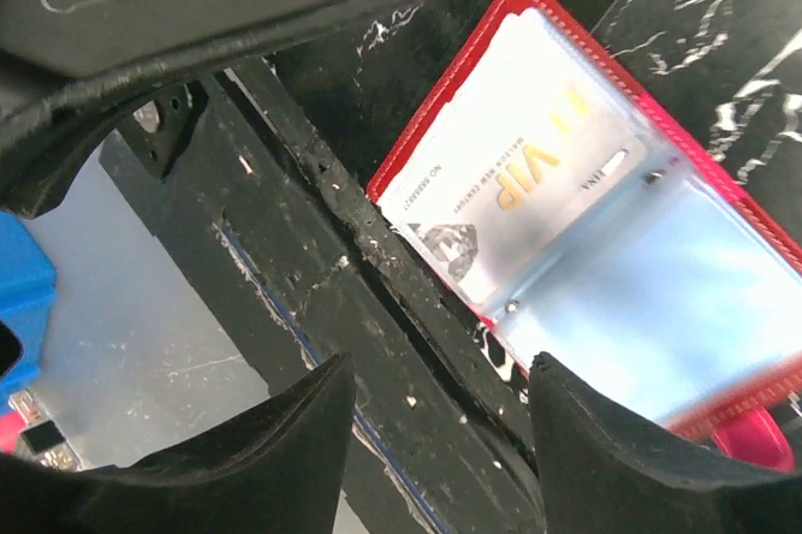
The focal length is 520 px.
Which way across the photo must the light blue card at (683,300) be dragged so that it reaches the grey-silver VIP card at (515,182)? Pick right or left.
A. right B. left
B
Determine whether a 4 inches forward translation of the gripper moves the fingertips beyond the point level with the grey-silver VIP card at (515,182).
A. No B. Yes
B
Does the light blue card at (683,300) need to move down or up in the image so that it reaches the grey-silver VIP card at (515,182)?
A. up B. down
A
